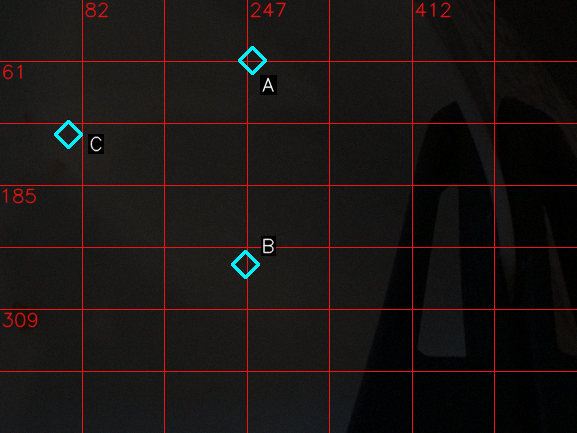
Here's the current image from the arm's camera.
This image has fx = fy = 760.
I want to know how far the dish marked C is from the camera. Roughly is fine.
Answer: 18 cm.
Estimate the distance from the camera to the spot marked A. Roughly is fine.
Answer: 16 cm.
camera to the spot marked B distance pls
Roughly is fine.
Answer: 18 cm.
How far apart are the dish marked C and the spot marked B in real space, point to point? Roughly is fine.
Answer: 5 cm.
